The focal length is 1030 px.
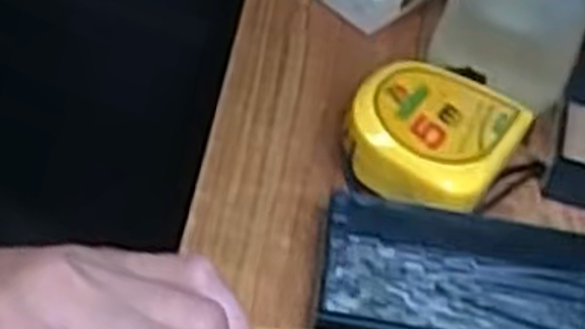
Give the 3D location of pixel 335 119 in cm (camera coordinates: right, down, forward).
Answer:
(2.0, -2.1, 47.8)

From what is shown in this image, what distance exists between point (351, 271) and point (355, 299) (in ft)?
0.044

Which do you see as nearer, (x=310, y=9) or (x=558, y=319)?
(x=558, y=319)

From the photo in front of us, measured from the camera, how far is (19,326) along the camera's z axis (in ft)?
0.960

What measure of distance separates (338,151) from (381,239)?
2.11 inches

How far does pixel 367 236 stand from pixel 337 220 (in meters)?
0.014

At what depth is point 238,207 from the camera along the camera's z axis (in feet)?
1.437

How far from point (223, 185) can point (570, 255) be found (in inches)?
5.76

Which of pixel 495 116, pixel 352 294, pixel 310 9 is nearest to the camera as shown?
pixel 352 294

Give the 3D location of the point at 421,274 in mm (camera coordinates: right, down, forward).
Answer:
(52, 44, 417)

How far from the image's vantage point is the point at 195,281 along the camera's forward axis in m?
0.329

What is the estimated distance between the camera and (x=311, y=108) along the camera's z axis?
488 millimetres

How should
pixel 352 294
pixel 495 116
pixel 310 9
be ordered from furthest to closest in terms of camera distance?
pixel 310 9 > pixel 495 116 > pixel 352 294

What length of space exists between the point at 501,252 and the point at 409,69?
0.094 metres

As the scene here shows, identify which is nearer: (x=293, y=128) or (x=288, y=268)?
(x=288, y=268)

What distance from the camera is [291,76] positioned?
0.507 meters

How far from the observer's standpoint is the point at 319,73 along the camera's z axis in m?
0.509

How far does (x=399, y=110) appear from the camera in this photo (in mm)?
440

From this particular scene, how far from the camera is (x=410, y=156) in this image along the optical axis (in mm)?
431

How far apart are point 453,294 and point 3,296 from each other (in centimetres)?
19.1

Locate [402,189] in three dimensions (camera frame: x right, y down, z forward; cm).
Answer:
(4.6, 1.0, 43.0)

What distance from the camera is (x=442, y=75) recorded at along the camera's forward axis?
0.459 metres
